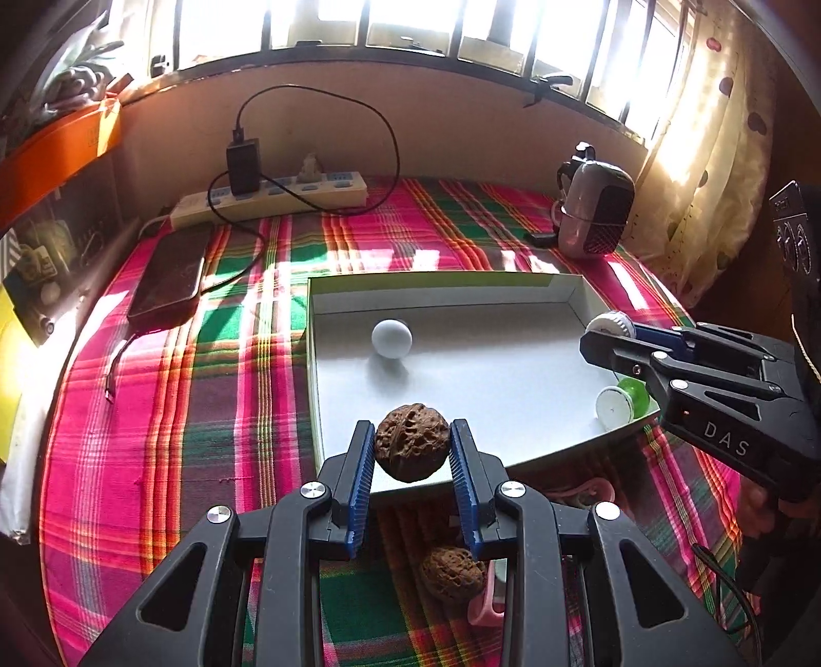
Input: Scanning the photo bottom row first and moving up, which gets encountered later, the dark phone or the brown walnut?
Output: the dark phone
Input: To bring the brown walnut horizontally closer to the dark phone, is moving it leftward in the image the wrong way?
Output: no
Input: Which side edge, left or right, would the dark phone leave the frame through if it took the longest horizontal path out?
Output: right
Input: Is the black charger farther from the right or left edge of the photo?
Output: right
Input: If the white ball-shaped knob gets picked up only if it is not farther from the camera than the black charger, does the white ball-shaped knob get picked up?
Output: yes
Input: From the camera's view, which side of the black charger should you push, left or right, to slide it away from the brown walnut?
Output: right
